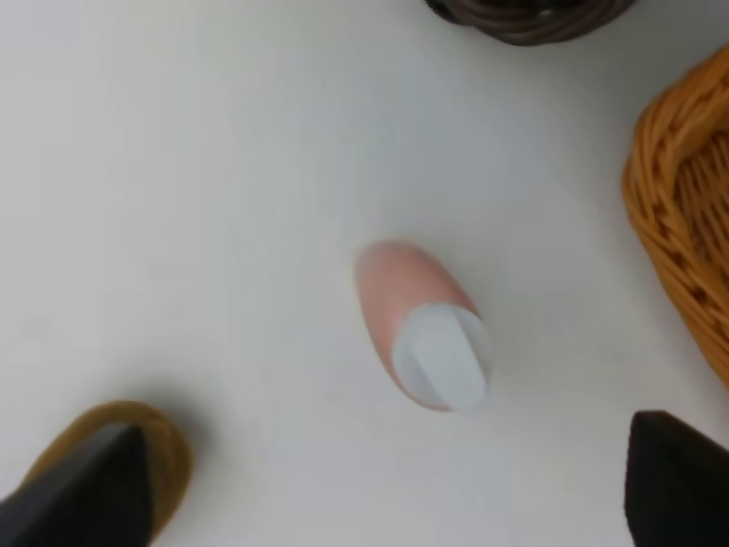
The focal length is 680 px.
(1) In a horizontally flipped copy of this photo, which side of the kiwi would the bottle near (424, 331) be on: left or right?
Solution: left
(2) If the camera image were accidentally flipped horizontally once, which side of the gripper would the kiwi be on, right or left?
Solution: right
